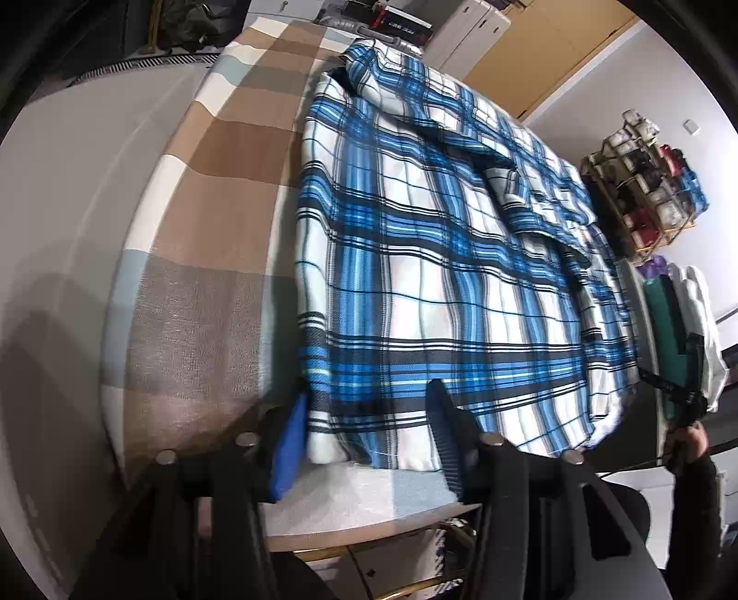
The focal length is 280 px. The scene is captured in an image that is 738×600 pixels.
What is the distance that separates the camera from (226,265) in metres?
0.117

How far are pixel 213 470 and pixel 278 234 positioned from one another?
0.108m

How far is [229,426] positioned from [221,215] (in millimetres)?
97

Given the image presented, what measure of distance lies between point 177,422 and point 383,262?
0.122 meters

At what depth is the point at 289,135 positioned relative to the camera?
15.5 centimetres

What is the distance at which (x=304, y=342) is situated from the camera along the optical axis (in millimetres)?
113

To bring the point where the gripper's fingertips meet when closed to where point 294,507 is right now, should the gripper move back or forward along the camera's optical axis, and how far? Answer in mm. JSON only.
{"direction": "back", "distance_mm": 31}

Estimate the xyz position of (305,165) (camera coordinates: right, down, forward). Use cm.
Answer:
(-3.5, -8.4, 14.3)

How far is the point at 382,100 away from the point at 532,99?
2.198 meters

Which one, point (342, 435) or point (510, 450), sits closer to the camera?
point (510, 450)

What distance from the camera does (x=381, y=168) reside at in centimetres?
16.9

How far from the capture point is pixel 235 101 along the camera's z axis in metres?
0.147

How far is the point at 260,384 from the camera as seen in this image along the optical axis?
0.109 metres

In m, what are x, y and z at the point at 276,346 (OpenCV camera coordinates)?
(-0.039, 0.013, 0.116)

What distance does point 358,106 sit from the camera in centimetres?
18.6

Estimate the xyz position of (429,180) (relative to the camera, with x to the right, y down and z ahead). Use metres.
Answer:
(0.044, -0.096, 0.186)

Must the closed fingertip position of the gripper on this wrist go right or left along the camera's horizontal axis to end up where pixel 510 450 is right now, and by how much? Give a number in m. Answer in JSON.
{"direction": "right", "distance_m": 0.043}

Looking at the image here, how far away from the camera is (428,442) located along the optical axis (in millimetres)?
127

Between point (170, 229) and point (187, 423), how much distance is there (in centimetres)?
8.7

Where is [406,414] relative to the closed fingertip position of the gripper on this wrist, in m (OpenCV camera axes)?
(0.018, 0.011, -0.005)

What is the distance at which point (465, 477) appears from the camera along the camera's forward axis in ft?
0.225

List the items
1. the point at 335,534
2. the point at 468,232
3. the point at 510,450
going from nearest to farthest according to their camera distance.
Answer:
the point at 510,450 < the point at 335,534 < the point at 468,232

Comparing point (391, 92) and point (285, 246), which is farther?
point (391, 92)

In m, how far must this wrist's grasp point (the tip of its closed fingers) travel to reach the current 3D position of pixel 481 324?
0.081

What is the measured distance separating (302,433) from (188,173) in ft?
0.460

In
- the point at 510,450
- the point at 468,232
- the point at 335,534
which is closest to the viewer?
the point at 510,450

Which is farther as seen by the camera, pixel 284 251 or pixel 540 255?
pixel 540 255
